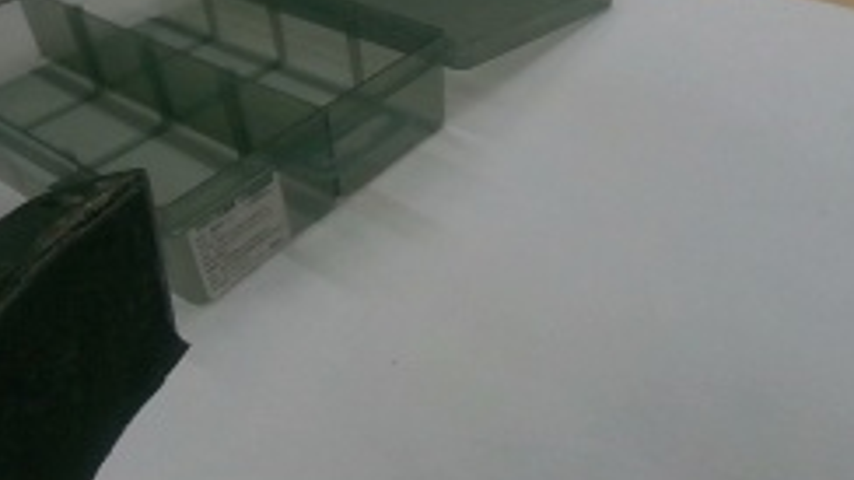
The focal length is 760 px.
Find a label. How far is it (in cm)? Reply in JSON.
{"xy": [236, 240], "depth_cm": 23.4}
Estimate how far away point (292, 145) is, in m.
0.239
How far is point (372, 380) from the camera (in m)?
0.214
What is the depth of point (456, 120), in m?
0.317
